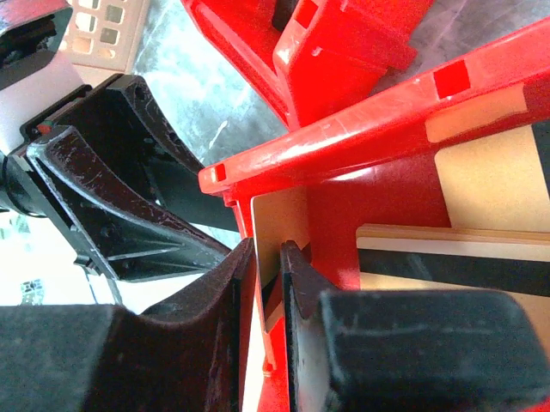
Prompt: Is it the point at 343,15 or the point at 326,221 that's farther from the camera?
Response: the point at 326,221

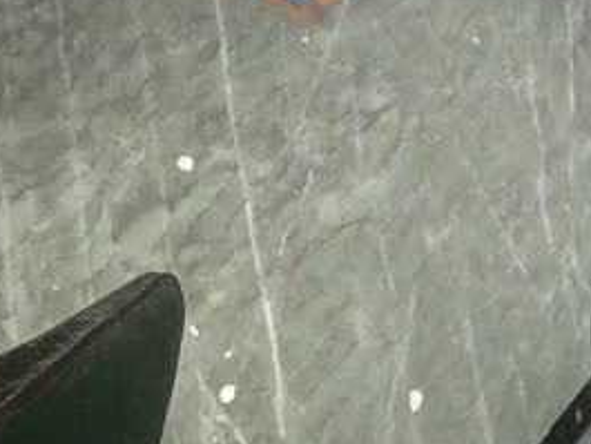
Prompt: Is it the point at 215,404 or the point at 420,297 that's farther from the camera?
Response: the point at 420,297

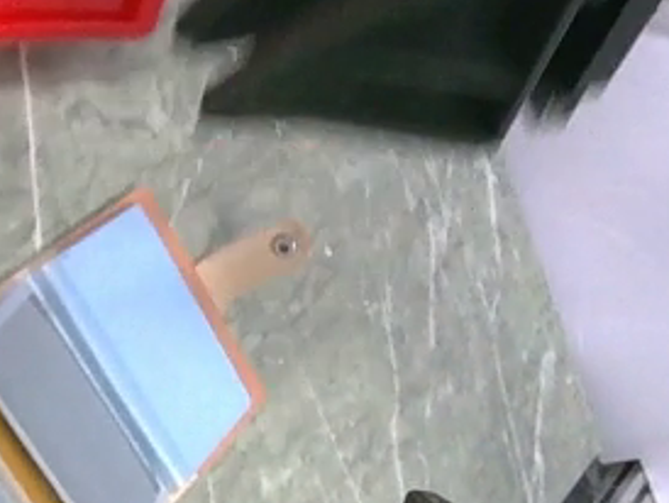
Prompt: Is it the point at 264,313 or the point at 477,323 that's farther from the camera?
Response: the point at 477,323

